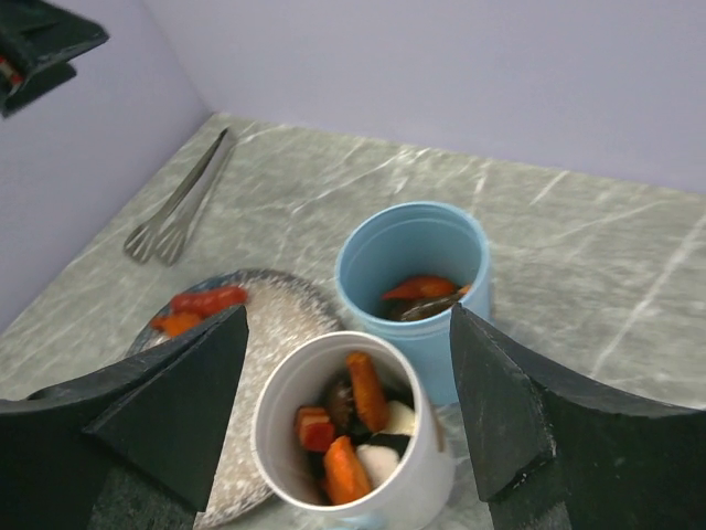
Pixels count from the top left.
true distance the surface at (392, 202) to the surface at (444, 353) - 0.283m
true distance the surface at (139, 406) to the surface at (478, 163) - 0.527m
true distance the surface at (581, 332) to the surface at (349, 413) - 0.228m
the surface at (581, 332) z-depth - 0.391m
